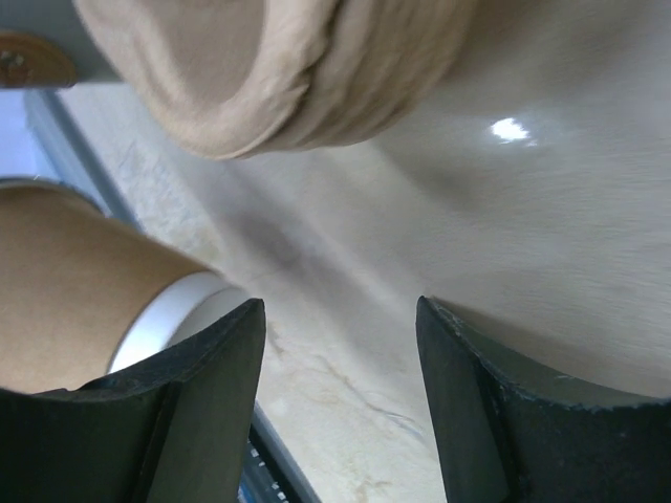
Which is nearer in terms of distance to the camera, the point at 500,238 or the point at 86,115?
the point at 500,238

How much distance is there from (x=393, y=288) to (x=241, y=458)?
3.08 inches

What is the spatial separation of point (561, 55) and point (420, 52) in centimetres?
4.7

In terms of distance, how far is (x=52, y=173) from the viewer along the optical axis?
485 millimetres

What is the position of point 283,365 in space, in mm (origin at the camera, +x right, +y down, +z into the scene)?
(-35, 62, 239)

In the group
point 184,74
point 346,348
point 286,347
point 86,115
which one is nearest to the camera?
point 184,74

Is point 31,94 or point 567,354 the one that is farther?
point 31,94

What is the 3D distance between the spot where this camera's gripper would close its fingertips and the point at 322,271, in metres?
0.04

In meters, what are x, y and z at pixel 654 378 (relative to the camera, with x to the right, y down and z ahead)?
(0.079, 0.031, 0.103)

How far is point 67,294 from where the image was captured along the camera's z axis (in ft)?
0.39

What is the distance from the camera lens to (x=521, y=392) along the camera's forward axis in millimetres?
66

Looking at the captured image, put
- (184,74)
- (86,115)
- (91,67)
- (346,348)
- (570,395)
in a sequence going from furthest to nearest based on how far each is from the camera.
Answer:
(86,115), (346,348), (91,67), (184,74), (570,395)

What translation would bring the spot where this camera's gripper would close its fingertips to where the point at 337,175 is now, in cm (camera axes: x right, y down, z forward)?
(-0.1, -5.0, 1.2)

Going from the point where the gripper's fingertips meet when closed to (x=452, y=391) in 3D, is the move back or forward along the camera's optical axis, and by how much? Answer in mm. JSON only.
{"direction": "back", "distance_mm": 47}

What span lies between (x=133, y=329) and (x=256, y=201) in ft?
0.34

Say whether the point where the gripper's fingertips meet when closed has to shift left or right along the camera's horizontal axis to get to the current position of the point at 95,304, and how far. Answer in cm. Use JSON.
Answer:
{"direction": "left", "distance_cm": 7.1}

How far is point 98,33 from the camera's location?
3.76 inches

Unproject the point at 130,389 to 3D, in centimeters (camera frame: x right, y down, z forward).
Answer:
(-3.6, 2.2, 7.0)

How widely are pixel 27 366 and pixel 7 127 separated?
1.699 feet

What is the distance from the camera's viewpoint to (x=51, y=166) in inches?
18.75

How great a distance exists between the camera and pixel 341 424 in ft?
0.70

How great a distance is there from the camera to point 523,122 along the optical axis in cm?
10.7

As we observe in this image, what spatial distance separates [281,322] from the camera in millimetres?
226

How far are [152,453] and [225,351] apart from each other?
38 millimetres

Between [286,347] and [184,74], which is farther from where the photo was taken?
[286,347]

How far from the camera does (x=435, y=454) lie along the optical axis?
170 millimetres

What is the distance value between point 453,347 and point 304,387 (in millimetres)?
147
